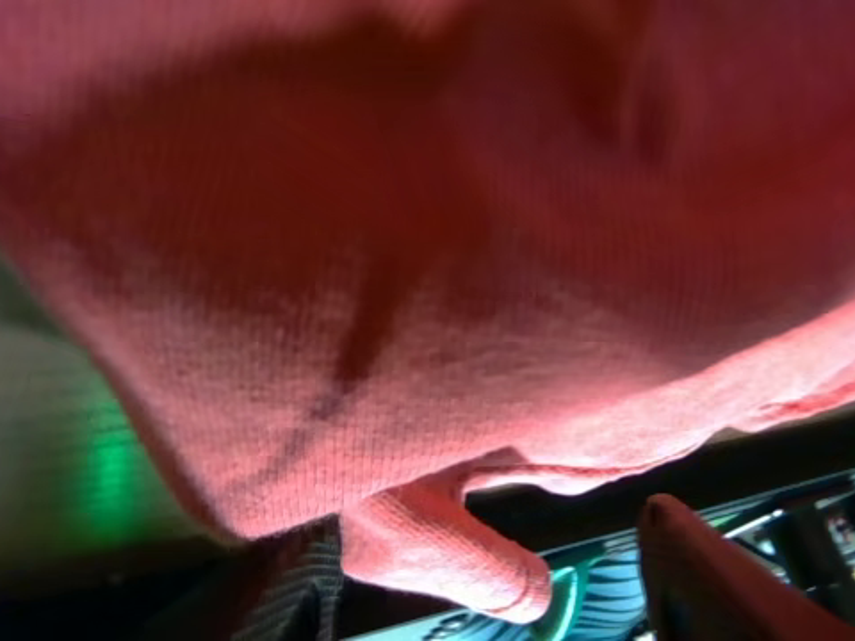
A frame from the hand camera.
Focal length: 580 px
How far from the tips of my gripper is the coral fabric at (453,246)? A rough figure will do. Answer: 0.06 m in a straight line.
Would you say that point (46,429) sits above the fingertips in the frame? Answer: Yes.
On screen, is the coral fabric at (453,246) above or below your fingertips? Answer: In the photo, the coral fabric at (453,246) is above the fingertips.
